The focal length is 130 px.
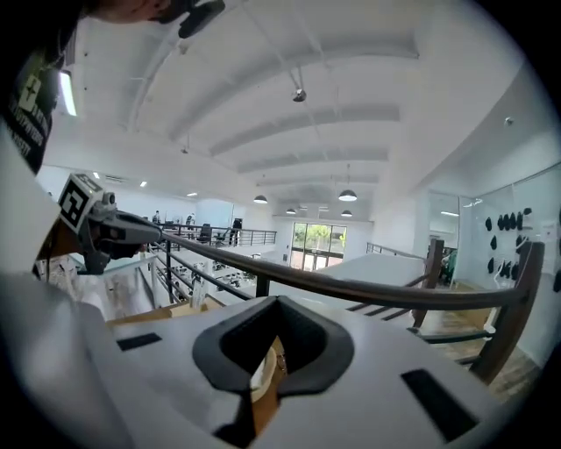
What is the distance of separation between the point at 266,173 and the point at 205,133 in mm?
2664

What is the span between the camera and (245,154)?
4129mm

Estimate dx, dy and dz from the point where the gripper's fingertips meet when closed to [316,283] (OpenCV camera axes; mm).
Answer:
(148, 165, 379)

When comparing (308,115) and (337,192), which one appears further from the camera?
(337,192)

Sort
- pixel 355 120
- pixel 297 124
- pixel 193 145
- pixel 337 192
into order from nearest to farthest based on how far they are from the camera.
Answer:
pixel 355 120
pixel 297 124
pixel 193 145
pixel 337 192

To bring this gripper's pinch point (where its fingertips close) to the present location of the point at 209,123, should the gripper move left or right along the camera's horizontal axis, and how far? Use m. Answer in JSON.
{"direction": "left", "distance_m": 1.731}

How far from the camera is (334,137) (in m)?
2.836

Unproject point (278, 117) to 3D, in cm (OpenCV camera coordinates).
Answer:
(-5.3, -247.4, 249.5)

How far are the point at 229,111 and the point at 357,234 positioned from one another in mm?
6661

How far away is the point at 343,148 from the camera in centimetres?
323.0

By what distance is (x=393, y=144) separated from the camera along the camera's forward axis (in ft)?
7.865

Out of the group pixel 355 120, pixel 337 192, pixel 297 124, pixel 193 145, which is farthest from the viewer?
pixel 337 192

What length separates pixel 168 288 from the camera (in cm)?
123.7

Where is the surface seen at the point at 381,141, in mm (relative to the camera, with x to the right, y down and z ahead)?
(2553, -2177, 2527)

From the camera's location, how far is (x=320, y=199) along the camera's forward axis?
6.343 meters

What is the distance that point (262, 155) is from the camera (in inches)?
163.52

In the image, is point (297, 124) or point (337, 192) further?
point (337, 192)

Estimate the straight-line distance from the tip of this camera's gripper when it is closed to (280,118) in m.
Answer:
3.501

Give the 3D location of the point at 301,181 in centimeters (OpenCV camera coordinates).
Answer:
(86.3, -185.1, 517.5)

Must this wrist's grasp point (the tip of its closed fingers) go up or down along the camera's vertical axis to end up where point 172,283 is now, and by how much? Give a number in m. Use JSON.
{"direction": "down", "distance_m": 0.573}

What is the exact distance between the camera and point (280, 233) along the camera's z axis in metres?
6.994

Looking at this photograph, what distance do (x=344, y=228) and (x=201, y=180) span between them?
21.168 feet

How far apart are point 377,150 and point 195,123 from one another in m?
4.713

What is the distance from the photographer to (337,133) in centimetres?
267.8

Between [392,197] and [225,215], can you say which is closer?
[392,197]

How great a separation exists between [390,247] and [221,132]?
18.603ft

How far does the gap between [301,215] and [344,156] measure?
368.1cm
